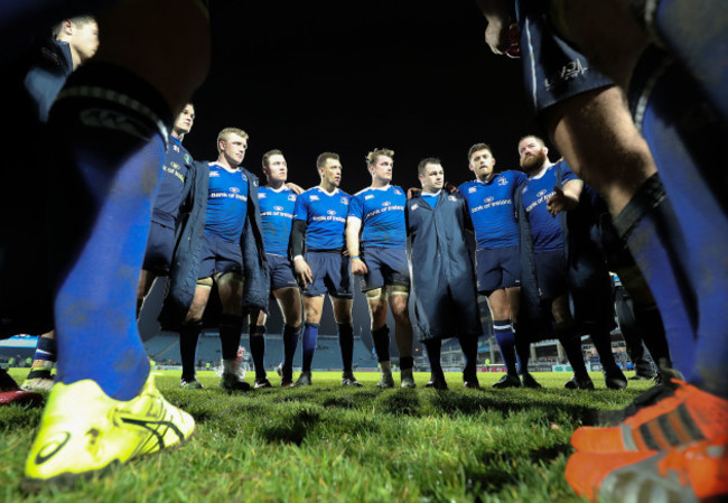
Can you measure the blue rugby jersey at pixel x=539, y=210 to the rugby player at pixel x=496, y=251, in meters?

Roughly 0.433m in a straight line.

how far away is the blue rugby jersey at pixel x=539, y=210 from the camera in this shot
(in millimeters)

I'd say 3400mm.

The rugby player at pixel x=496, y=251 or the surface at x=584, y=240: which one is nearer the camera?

The surface at x=584, y=240 is nearer the lens.

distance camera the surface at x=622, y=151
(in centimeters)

Close to 115.5cm.

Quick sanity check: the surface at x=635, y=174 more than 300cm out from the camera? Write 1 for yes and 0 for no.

0

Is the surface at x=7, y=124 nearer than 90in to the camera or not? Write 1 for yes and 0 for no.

1

